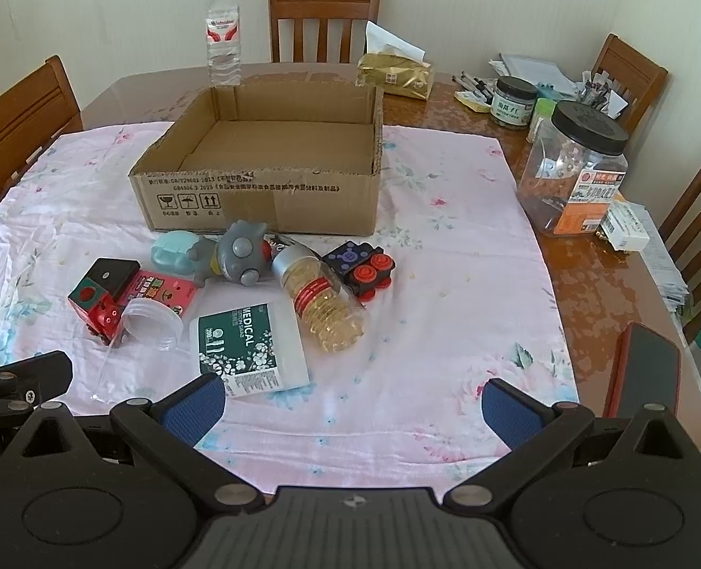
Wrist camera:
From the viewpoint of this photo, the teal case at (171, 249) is 35.6 centimeters away.
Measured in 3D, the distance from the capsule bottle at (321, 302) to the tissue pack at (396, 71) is 51.2 centimeters.
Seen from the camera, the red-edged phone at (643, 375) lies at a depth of 29.4 centimeters.
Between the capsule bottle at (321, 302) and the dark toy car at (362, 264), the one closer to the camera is the capsule bottle.
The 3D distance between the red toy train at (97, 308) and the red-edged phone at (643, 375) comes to 48.9 centimeters.
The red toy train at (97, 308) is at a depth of 28.1 centimeters.
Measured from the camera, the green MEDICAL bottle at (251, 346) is 27.0 centimeters away.
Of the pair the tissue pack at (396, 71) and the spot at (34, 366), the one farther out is the tissue pack at (396, 71).
